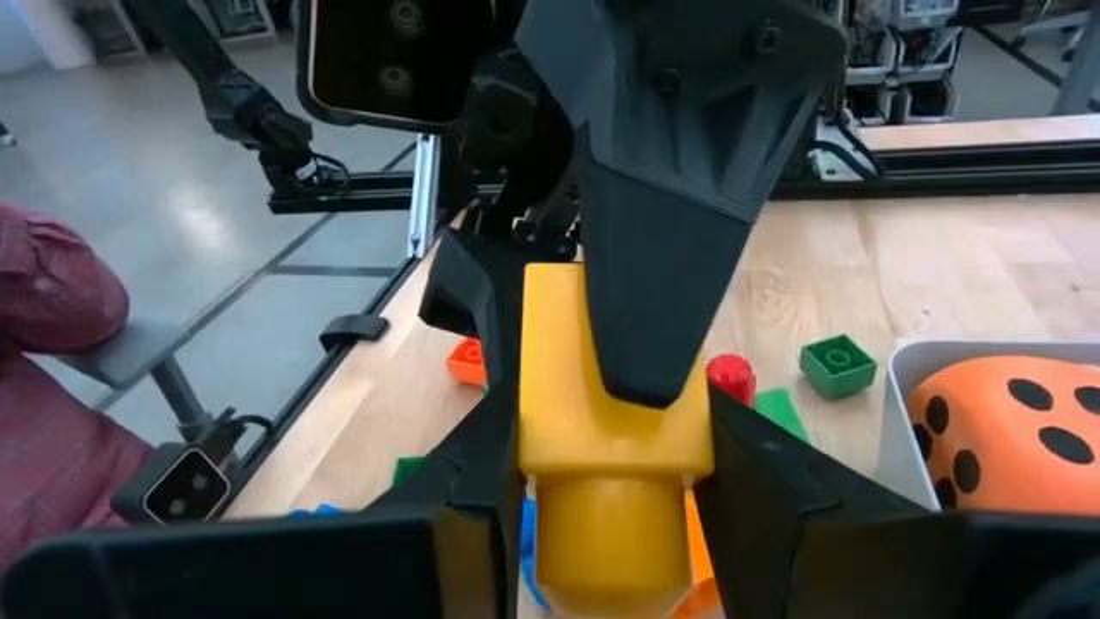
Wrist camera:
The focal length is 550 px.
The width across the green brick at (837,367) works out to 37 mm.
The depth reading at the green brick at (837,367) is 342 mm.
